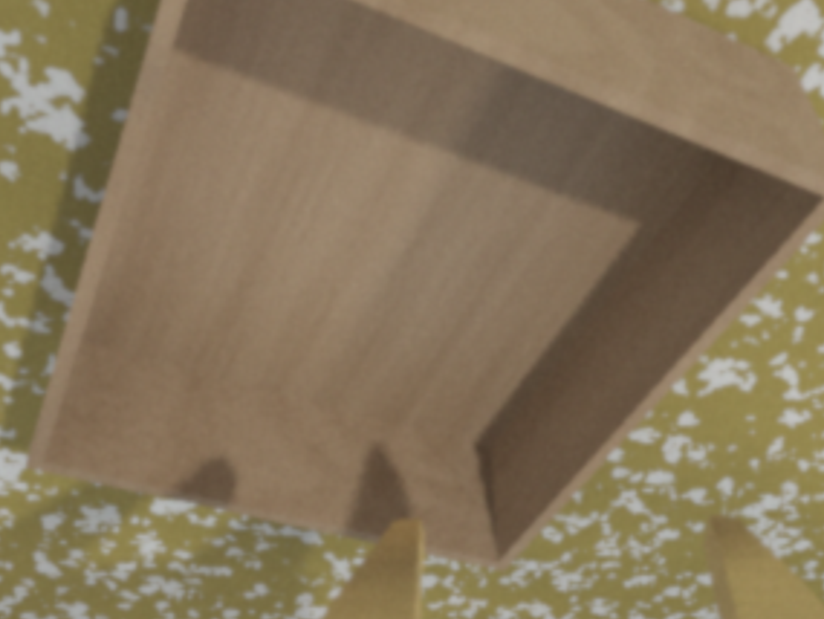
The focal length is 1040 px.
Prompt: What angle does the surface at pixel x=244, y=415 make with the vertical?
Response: 0 deg

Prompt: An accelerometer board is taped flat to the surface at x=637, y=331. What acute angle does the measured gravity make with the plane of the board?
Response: 0 deg

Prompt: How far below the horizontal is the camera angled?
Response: 46 deg

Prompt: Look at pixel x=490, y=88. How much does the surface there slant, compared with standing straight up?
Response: 90 deg

